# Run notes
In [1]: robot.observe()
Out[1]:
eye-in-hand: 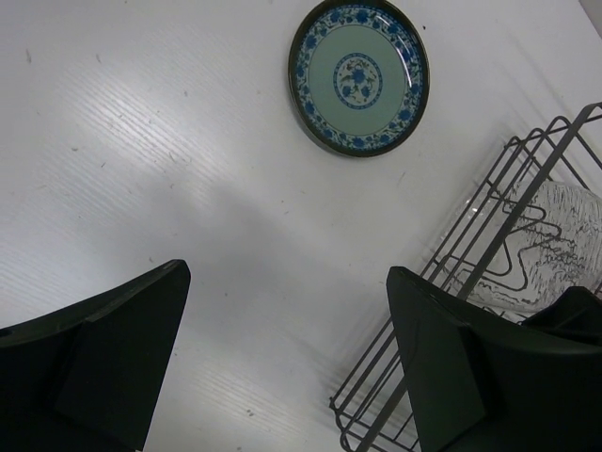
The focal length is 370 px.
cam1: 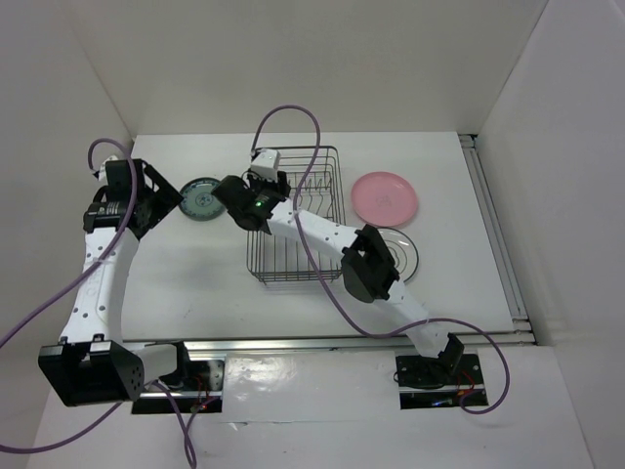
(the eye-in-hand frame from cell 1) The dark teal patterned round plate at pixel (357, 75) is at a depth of 36.4 cm.
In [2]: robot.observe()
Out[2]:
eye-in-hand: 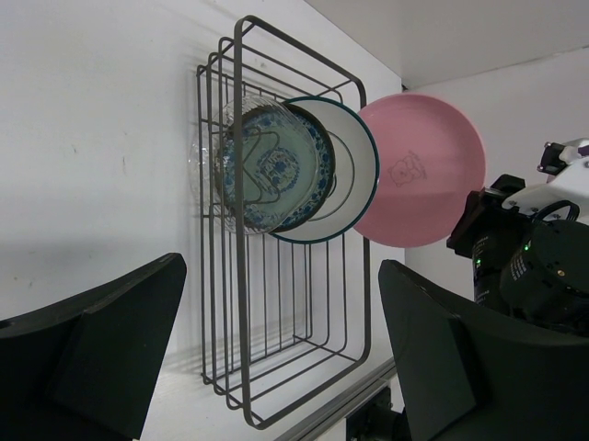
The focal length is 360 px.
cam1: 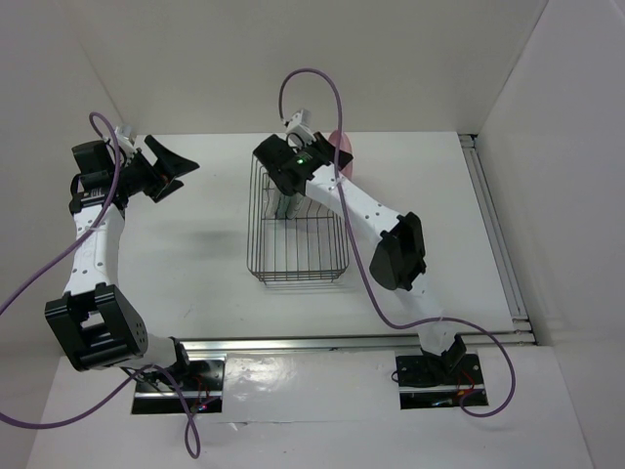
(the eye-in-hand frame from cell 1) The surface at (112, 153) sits 30.8 cm from the camera.
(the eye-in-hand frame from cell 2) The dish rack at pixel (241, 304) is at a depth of 33.4 cm.
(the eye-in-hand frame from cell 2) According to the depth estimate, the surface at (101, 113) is 34.2 cm from the camera.
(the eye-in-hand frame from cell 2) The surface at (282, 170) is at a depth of 41.7 cm.
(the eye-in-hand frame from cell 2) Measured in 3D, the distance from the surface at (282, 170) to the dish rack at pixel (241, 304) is 16.3 cm.
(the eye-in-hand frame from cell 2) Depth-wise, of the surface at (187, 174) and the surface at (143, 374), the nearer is the surface at (143, 374).
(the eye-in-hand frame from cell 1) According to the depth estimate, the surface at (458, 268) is 43.7 cm from the camera.
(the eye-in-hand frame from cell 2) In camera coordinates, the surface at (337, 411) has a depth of 66.6 cm.
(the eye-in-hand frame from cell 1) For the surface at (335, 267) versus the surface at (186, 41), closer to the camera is the surface at (186, 41).
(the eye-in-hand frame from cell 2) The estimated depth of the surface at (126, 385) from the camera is 10.2 cm.
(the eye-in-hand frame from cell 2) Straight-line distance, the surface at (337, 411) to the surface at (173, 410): 37.1 cm.
